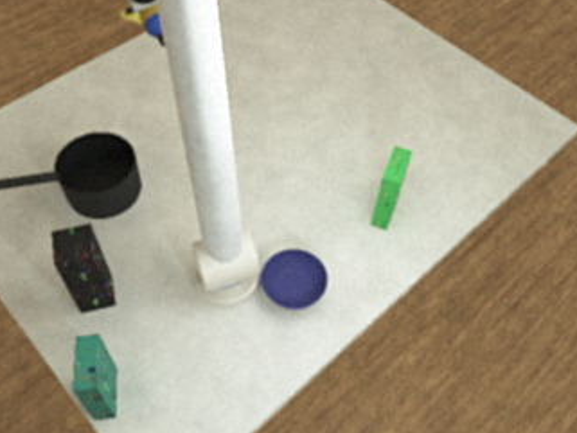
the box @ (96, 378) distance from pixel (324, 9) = 121 cm.
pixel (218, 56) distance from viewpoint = 85 cm.
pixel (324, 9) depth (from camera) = 177 cm.
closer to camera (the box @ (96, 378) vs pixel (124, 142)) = The box @ (96, 378).
